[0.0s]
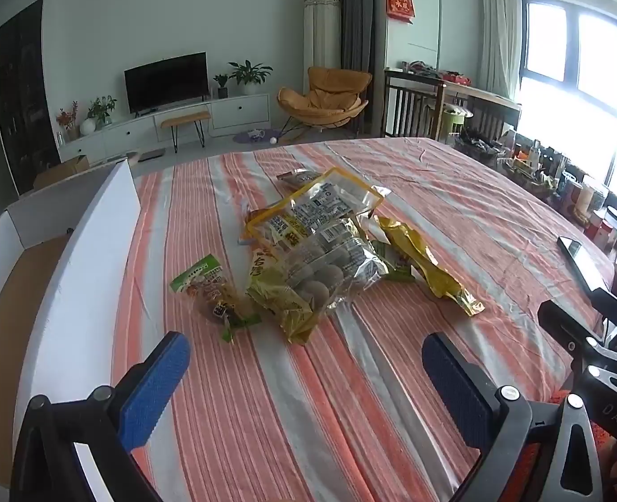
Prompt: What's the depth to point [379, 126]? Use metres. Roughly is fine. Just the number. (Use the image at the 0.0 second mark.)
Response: 2.4

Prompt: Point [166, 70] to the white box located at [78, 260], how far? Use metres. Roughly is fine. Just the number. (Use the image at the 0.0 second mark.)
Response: 2.9

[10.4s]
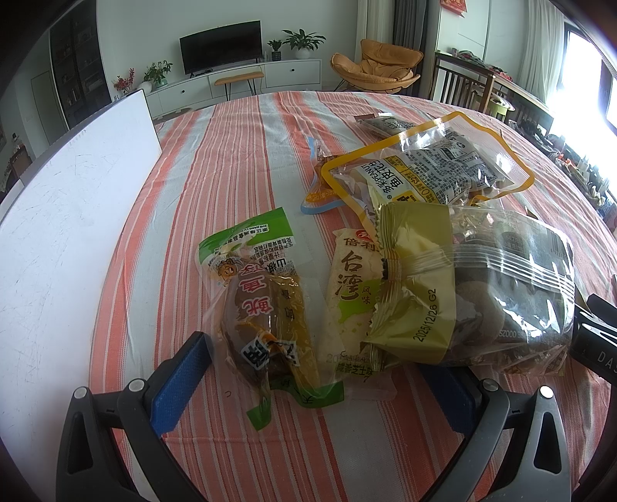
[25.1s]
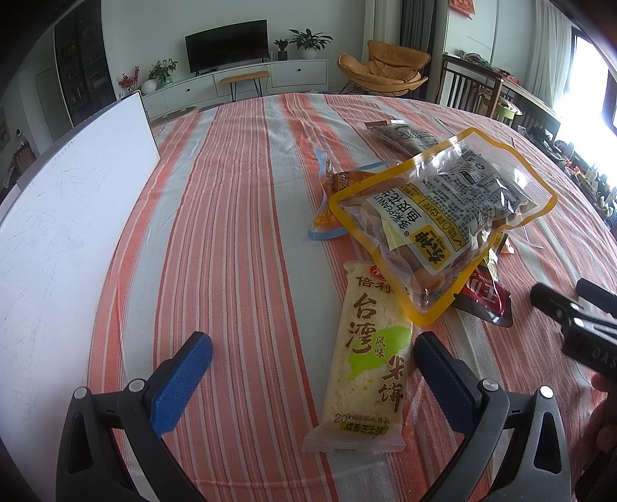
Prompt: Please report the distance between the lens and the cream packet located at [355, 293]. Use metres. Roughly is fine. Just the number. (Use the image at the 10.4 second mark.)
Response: 0.1

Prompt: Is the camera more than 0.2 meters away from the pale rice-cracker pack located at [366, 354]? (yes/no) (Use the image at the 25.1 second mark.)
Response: no

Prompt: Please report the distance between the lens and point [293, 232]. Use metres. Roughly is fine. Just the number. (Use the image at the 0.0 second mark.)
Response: 0.3

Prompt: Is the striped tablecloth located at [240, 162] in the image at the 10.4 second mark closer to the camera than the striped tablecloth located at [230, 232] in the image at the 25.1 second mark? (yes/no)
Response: no

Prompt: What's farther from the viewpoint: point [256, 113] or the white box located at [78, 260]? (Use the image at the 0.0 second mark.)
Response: point [256, 113]

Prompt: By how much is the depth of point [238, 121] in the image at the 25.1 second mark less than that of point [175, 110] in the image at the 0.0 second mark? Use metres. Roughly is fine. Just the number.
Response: 1.9

